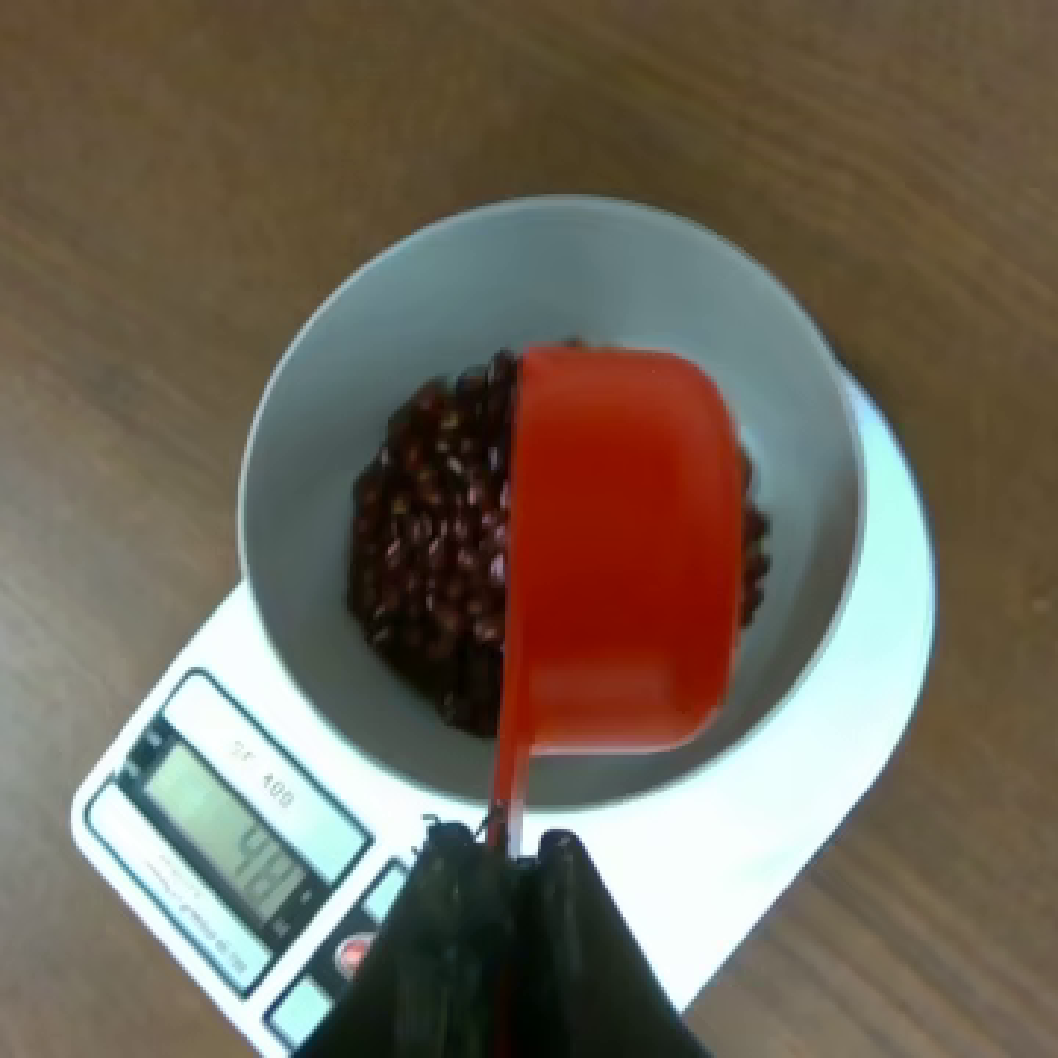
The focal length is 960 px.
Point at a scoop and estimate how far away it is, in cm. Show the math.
Location: (624, 445)
Edge pixels: (509, 598), (735, 611)
Size in pixels = sqrt((735 - 509)**2 + (611 - 598)**2) = 226 px
True size ~ 3.1 cm
Distance from the camera = focal length * true size / size in pixels = 960 * 3.1 / 226 = 13.2 cm
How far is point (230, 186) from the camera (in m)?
0.311
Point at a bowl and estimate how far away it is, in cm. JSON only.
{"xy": [565, 265], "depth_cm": 20.5}
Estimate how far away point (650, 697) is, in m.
0.129
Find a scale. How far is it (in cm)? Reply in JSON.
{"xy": [245, 827], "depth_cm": 24.6}
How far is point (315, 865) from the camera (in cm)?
24.0
